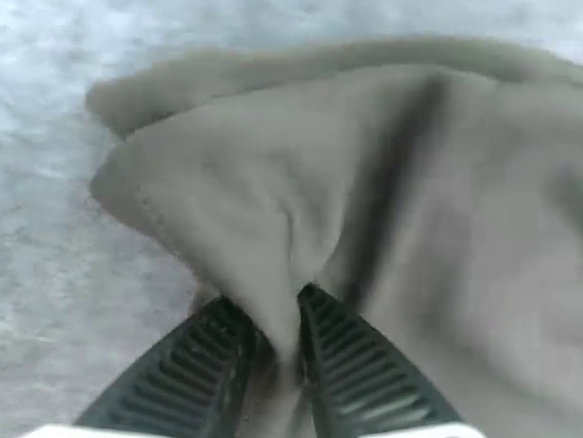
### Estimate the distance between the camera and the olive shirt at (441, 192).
0.117 meters

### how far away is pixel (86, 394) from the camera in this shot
0.147 meters

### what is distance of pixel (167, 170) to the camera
0.109 meters

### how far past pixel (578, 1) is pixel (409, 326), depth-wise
0.034 meters

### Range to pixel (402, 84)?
0.105 meters

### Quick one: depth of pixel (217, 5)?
0.100 meters

